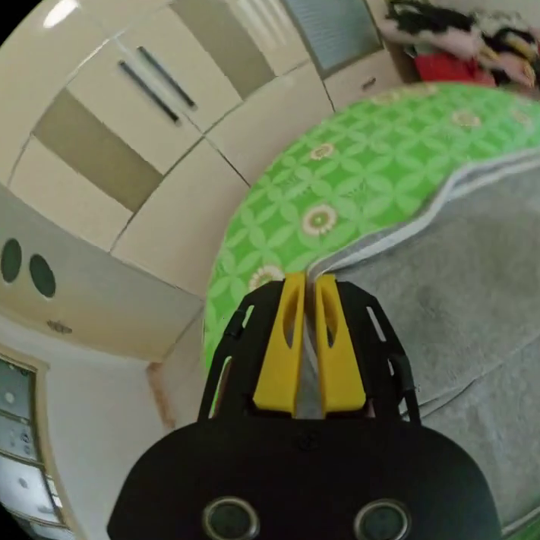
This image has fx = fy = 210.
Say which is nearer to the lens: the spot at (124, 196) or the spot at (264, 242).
The spot at (264, 242).
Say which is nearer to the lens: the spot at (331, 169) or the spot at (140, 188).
The spot at (331, 169).
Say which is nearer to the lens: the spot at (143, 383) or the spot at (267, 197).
The spot at (267, 197).
